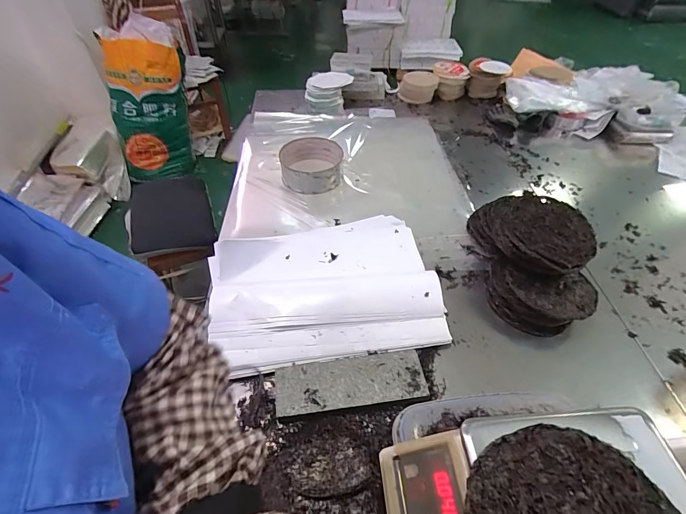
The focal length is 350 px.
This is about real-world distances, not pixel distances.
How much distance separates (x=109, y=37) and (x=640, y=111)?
7.967 feet

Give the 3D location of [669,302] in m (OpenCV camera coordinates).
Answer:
(0.791, 0.110, 0.861)

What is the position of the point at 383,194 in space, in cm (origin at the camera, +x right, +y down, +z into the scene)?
(12.7, -19.6, 111.2)

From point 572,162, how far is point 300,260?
1036 millimetres

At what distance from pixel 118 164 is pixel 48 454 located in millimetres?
2247

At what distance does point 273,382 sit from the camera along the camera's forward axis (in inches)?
28.86

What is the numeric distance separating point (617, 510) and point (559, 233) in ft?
2.041

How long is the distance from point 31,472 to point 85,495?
0.097 feet

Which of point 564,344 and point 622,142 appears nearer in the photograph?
point 564,344

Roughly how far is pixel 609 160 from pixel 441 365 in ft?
3.808

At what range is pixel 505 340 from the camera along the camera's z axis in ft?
2.655

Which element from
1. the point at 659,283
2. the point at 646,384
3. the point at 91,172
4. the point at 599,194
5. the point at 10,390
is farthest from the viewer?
the point at 91,172

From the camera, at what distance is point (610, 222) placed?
41.19 inches

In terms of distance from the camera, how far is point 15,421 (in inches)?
6.64

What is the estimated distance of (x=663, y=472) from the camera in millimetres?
385

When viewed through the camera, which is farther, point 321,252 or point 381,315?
point 321,252

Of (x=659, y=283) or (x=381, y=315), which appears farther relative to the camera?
(x=659, y=283)

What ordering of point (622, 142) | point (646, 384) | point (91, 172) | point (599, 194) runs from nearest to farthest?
1. point (646, 384)
2. point (599, 194)
3. point (622, 142)
4. point (91, 172)

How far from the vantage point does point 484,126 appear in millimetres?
1403

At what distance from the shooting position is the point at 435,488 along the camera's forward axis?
0.421m

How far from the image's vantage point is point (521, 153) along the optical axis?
1.266 meters

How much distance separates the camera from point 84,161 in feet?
6.635

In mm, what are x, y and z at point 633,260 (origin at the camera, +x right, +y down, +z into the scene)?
(779, 8, 951)
